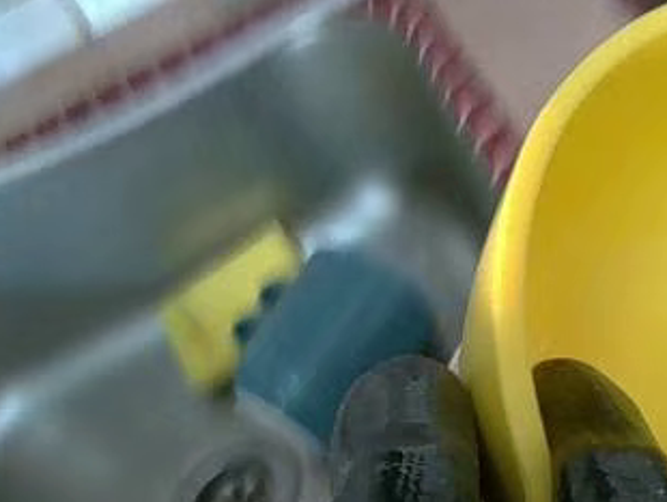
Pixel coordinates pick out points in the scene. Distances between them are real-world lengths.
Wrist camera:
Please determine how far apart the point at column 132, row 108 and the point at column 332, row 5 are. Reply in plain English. Roughly 119 mm in a straight line.
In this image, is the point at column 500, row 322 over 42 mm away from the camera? yes
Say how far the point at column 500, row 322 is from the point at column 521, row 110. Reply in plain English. About 279 mm apart.
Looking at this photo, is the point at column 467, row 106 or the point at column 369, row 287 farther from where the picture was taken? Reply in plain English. The point at column 369, row 287 sits farther back.
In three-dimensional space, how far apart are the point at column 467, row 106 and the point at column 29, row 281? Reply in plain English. Around 308 mm.
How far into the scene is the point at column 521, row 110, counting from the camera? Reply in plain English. It's roughly 348 mm from the lens.
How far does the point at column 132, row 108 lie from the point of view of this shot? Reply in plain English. Looks like 481 mm.
